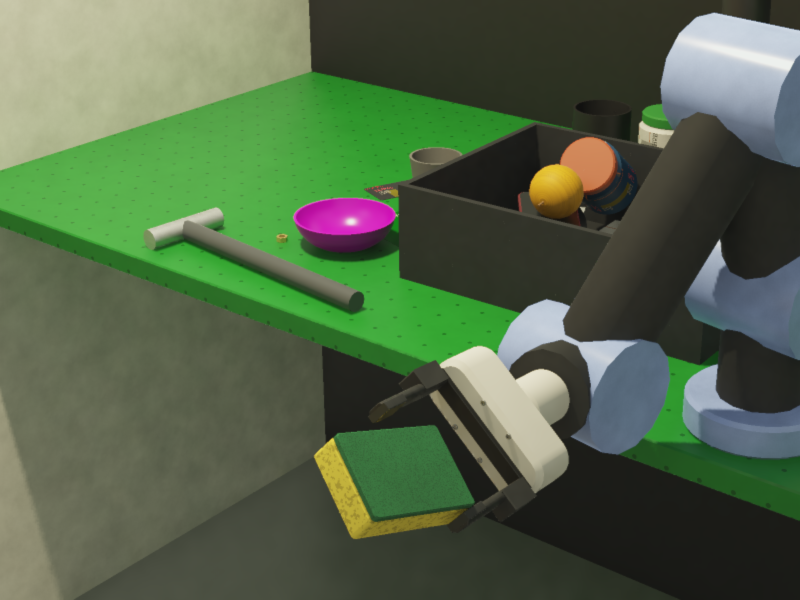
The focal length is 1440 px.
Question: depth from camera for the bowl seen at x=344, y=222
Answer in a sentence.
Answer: The depth of the bowl seen at x=344, y=222 is 1.89 meters.

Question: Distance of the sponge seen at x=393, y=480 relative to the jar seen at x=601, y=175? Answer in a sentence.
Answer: The straight-line distance between the jar seen at x=601, y=175 and the sponge seen at x=393, y=480 is 0.78 meters.

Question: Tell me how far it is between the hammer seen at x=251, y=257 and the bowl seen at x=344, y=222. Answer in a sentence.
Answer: Measured point to point, the hammer seen at x=251, y=257 and the bowl seen at x=344, y=222 are 0.17 meters apart.

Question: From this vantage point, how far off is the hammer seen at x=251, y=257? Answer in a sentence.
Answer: The camera sees the hammer seen at x=251, y=257 at a depth of 1.76 meters.

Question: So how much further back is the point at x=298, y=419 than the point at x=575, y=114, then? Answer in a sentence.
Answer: The extra depth of the point at x=298, y=419 over the point at x=575, y=114 is 0.80 meters.

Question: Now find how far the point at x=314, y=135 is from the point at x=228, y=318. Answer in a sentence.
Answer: The distance of the point at x=228, y=318 from the point at x=314, y=135 is about 0.48 meters.

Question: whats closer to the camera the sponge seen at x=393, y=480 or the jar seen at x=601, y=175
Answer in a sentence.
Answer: Weighing the sponge seen at x=393, y=480 against the jar seen at x=601, y=175 for camera distance, the nearer is the sponge.

